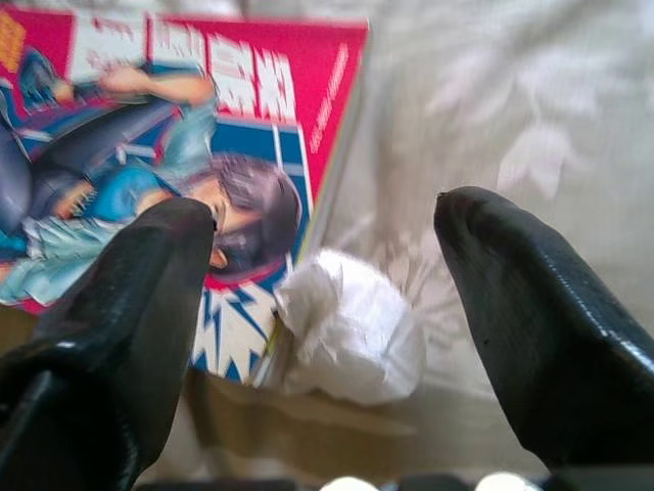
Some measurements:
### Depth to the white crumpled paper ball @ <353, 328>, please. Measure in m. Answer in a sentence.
The camera is separated from the white crumpled paper ball @ <353, 328> by 0.12 m.

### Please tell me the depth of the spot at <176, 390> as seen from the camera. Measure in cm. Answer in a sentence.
Along the camera's viewing axis, the spot at <176, 390> is 8 cm out.

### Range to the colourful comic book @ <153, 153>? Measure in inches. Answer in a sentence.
Relative to the camera, the colourful comic book @ <153, 153> sits at a depth of 7 in.

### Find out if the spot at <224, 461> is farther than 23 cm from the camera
No.

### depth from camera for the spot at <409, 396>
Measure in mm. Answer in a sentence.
In this image, the depth of the spot at <409, 396> is roughly 132 mm.

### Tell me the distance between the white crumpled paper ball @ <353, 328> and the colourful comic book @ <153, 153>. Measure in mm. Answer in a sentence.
The segment joining the white crumpled paper ball @ <353, 328> and the colourful comic book @ <153, 153> has a length of 116 mm.

